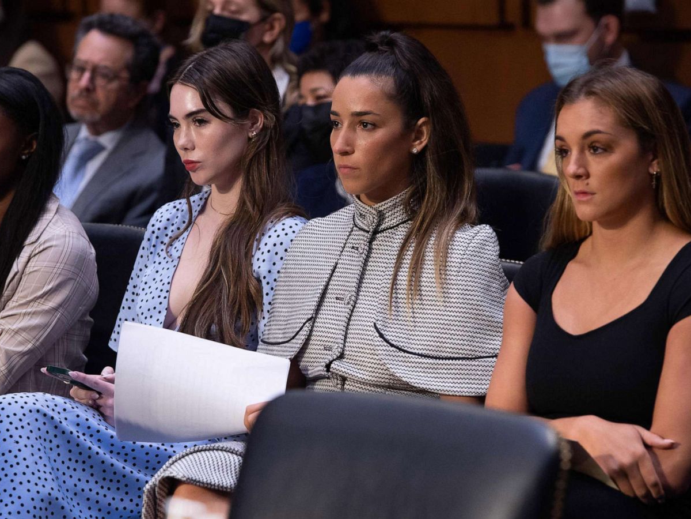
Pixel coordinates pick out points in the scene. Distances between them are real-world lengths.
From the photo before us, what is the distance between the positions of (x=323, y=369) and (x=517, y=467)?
6.66 feet

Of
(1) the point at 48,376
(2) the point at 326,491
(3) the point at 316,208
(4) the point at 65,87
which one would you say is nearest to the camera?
(2) the point at 326,491

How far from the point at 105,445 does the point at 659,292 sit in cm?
143

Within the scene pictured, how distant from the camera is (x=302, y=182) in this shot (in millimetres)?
6636

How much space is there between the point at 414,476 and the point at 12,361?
249cm

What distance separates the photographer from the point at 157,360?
13.8ft

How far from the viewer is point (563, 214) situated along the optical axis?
4.09 meters

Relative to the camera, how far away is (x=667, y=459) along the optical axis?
11.3 feet

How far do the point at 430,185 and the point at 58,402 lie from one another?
0.85 metres

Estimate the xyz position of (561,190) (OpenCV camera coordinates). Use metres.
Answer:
(0.38, -0.12, 4.06)

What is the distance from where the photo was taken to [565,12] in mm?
7972

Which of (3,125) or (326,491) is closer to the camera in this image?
(326,491)

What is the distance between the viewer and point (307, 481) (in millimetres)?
2666

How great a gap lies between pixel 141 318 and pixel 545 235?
1171mm

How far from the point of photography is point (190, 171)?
16.7ft

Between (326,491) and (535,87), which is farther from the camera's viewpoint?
(535,87)

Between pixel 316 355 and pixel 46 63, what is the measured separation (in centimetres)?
616

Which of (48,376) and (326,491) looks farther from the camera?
(48,376)

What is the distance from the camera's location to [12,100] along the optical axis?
528 centimetres

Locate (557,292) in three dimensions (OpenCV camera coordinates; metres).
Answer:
(0.36, 0.06, 3.94)

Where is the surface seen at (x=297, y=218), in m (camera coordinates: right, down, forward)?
(-0.11, -0.09, 5.06)

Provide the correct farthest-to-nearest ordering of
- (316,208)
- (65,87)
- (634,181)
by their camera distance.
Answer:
(65,87) > (316,208) > (634,181)

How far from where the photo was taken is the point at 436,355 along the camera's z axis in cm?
419
